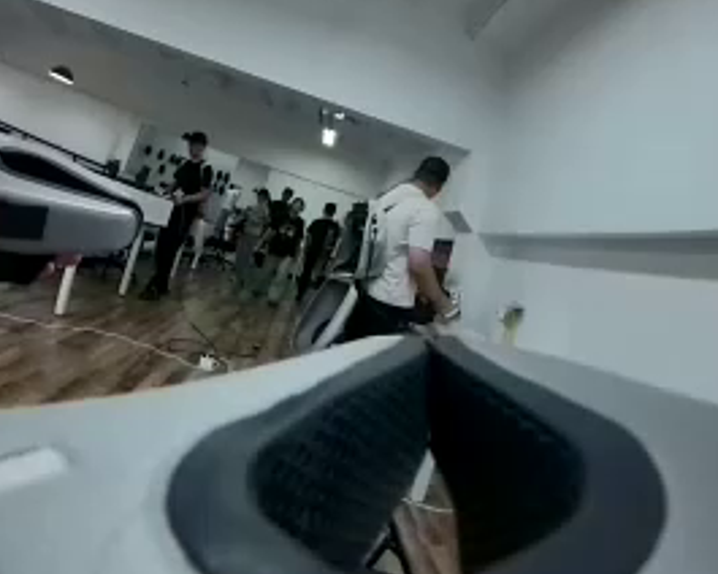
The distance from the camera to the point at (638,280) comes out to 1.61 metres.
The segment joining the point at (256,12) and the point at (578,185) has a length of 2.80 metres.
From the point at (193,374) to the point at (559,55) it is 3.38 metres.
